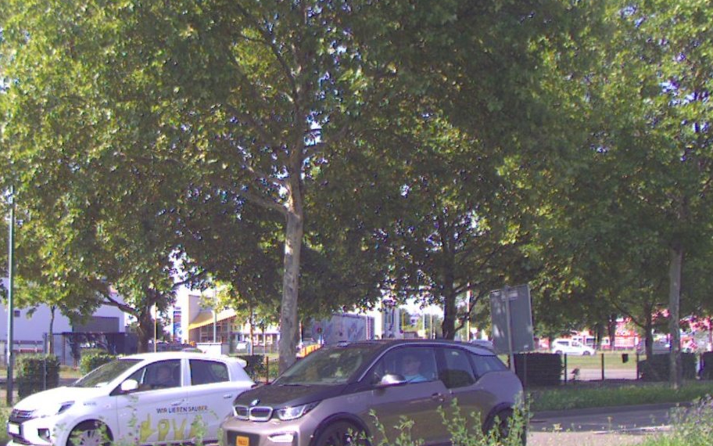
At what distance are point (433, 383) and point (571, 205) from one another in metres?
18.9

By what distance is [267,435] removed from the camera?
28.0ft

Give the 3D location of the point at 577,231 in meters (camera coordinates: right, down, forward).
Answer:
(6.09, 0.32, 23.59)

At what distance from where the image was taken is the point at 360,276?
31385 millimetres

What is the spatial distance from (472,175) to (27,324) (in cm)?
5832

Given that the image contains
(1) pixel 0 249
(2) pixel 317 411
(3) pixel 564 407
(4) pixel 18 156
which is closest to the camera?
(2) pixel 317 411

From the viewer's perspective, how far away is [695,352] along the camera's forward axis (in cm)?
4290

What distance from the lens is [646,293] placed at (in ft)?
143

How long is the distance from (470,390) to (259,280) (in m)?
16.5

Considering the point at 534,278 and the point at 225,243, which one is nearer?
the point at 225,243

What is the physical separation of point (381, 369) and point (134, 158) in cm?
1081

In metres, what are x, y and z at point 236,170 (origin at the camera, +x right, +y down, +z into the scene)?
(-3.27, -1.35, 20.86)

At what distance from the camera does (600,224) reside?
76.1ft

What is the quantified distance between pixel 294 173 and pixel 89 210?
188 inches

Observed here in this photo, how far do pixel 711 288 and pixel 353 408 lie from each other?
39.3 m

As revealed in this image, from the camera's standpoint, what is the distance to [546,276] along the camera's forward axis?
27743mm

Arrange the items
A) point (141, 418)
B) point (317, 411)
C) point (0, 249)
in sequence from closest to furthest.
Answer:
point (317, 411), point (141, 418), point (0, 249)

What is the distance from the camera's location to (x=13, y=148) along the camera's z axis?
15.6 m

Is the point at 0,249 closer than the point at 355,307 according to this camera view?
Yes

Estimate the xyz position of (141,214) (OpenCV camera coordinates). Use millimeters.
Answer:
(-4616, -219, 16211)

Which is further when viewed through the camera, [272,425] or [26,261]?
[26,261]

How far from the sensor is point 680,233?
2665 cm

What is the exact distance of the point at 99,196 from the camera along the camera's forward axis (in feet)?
57.7
